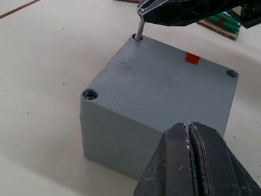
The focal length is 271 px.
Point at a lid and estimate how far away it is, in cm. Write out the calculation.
Location: (157, 76)
Opposite edges: (98, 74), (232, 98)
Apparent span = √((232 − 98)² + (98 − 74)²) = 136 px
True span ≈ 7.7 cm
Depth = focal length × true span ÷ apparent span = 271 × 7.7 ÷ 136 = 15.3 cm
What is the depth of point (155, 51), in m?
0.167
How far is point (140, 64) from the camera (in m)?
0.159
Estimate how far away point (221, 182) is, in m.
0.063
